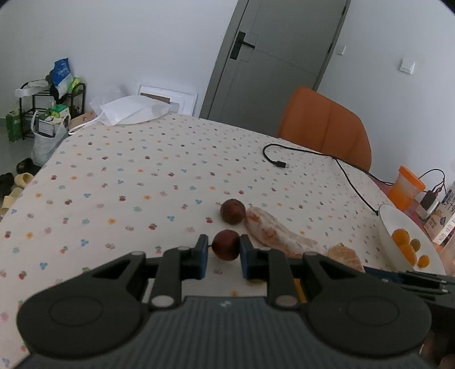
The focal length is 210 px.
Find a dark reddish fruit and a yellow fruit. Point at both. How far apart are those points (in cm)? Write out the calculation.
Dark reddish fruit: at (226, 241), depth ≈ 14.3 cm
Yellow fruit: at (400, 236), depth ≈ 24.9 cm
Difference across the image ≈ 28.7 cm
Depth difference = 24.9 - 14.3 = 10.6 cm
Straight-line distance = √(difference across the image² + depth difference²) = √(28.7² + 10.6²) = 30.6 cm
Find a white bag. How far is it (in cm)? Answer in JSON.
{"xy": [51, 142], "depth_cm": 102.7}
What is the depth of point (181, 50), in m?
1.265
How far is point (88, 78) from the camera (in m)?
1.230
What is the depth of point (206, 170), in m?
0.279
